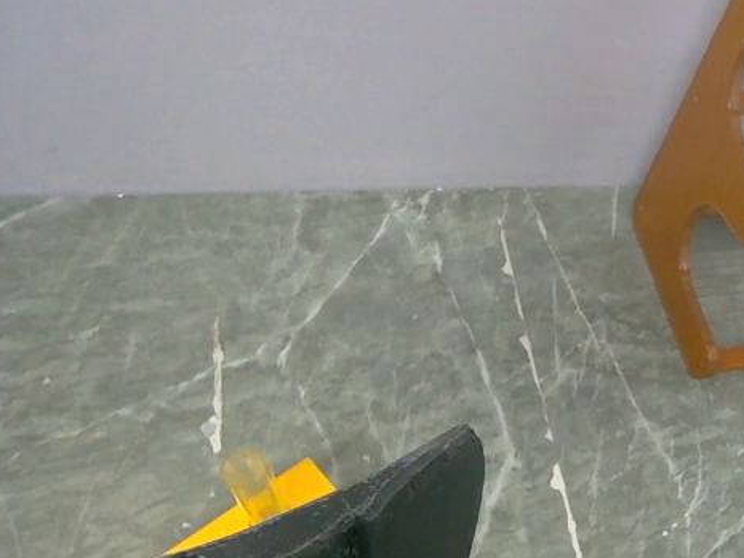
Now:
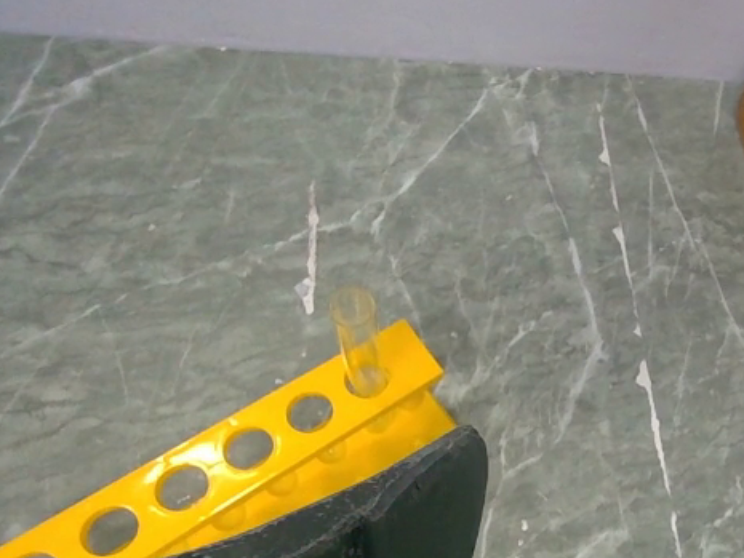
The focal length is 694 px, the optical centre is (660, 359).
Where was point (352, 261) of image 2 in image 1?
[259, 395]
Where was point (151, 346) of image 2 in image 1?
[47, 503]
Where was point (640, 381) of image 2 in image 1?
[555, 484]
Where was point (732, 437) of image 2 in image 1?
[647, 530]
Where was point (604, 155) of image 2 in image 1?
[506, 267]
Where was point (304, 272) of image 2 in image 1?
[210, 411]
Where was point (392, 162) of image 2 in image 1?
[297, 292]
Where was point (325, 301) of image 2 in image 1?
[232, 438]
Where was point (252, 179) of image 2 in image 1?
[153, 323]
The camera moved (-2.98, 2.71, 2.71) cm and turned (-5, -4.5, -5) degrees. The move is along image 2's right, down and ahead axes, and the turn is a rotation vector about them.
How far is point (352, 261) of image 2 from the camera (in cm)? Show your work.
In image 1: (259, 395)
Lens distortion: small
Corrected for the turn = (259, 395) rotated by (5, 4.5, 5) degrees = (329, 303)
Parallax in y = 303 − 261 = 42 px
Pixels from centre = 303 − 359 = -56 px
Depth = (focal length × move down − pixels from centre × move ahead) ÷ parallax = (694 × 2.71 − (-56) × 2.71) ÷ 42 = (1880.74 − (-151.76)) ÷ 42 = 2032.5 ÷ 42 = 48.4 cm
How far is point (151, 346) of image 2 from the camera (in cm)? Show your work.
In image 1: (47, 503)
Lens distortion: too large to triangulate
Depth by eye ≈ 42.3 cm
